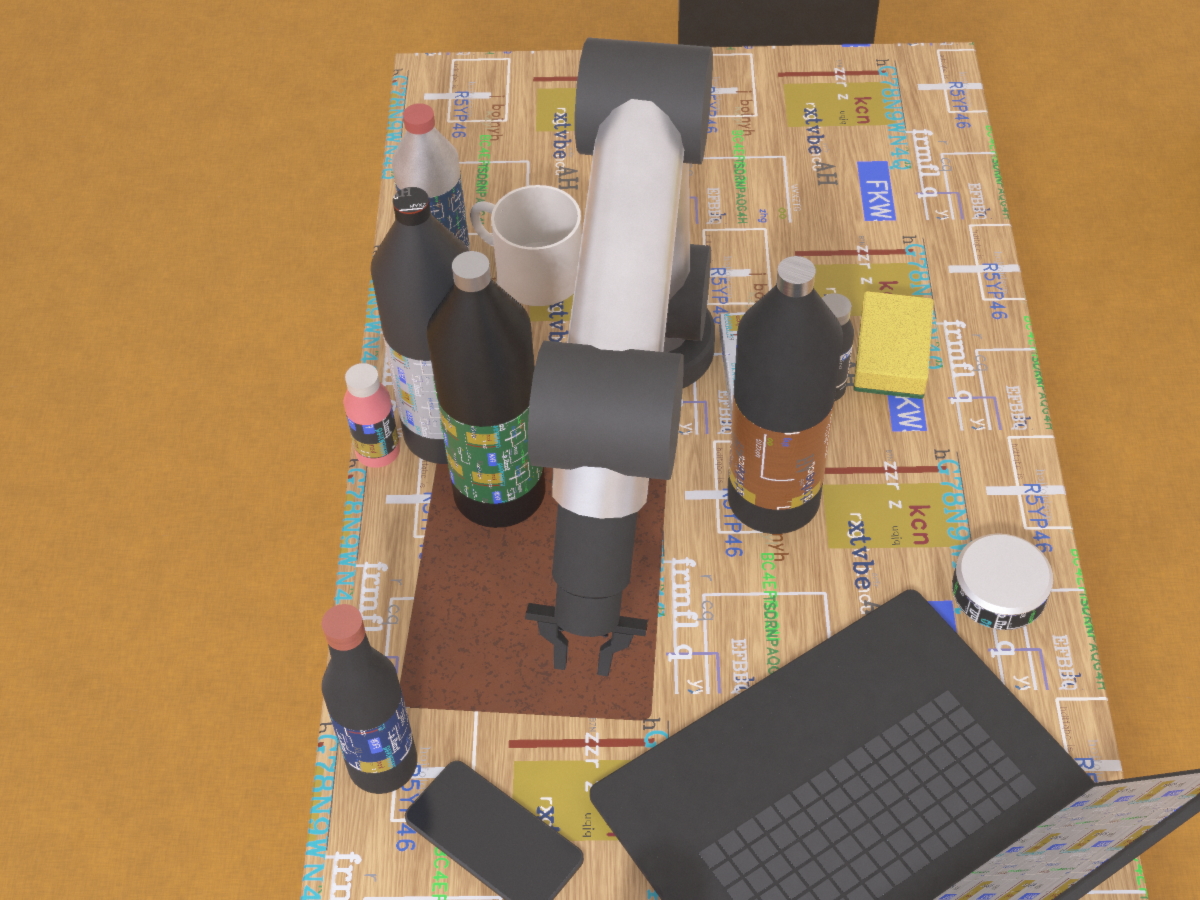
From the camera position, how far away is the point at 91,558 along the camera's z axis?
235.6 cm

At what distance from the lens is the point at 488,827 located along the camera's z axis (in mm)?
1373

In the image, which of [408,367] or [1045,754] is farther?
[408,367]

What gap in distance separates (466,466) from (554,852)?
35.0cm

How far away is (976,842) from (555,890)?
1.124ft

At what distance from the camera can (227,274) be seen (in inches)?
105.41

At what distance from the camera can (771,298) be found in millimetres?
1350

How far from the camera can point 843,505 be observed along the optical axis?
5.141ft

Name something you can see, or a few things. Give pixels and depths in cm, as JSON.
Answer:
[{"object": "bottle", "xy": [485, 396], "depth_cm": 140.3}, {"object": "sponge", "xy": [894, 345], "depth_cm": 163.9}]

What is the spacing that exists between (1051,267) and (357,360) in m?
1.10

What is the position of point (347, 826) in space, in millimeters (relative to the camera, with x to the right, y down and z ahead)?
(-210, 313, 1386)

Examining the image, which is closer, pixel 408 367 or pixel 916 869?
pixel 916 869

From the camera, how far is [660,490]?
1581 mm

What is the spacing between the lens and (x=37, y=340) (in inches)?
102.51

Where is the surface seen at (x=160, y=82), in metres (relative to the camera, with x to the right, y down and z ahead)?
(-0.780, -0.652, 2.960)

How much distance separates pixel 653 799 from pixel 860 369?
1.598 ft

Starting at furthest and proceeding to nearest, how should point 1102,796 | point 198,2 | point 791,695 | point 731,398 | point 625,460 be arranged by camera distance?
point 198,2
point 731,398
point 791,695
point 1102,796
point 625,460

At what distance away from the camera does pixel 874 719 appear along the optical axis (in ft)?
4.66
